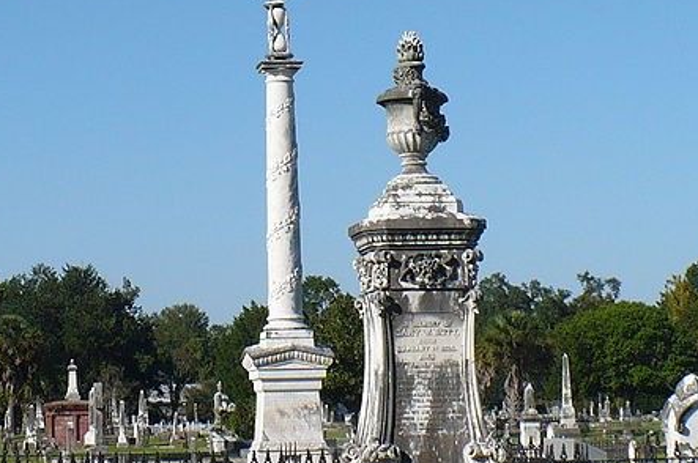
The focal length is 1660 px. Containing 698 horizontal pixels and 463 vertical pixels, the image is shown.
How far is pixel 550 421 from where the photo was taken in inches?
2691

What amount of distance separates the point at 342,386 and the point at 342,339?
209 cm

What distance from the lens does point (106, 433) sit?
66178 millimetres

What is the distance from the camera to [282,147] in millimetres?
32059

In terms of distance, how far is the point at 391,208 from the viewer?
12.9 meters

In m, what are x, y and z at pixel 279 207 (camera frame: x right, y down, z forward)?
(-1.34, -0.47, 32.19)

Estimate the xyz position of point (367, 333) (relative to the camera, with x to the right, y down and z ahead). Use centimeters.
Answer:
(15, 78, 1284)

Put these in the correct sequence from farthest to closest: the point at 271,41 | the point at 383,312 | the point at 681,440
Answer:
the point at 271,41 → the point at 681,440 → the point at 383,312

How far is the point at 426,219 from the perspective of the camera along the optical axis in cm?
1277

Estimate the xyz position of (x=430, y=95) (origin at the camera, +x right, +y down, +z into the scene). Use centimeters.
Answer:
(66, -109, 1336)

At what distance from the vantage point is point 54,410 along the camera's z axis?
192ft

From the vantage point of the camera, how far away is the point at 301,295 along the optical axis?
107ft

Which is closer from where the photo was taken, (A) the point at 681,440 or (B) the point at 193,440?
(A) the point at 681,440

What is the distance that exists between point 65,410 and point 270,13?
95.7 feet

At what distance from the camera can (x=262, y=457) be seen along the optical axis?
28.5 metres

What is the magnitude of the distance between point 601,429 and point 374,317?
57816 mm

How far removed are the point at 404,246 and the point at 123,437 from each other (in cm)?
5424

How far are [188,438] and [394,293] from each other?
48.5 metres

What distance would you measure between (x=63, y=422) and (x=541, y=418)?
18.5m

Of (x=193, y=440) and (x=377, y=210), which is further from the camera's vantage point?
(x=193, y=440)

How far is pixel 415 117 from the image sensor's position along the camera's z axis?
43.5ft

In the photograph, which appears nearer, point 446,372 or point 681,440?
point 446,372

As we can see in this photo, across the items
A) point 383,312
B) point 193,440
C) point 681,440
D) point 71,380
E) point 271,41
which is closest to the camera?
point 383,312
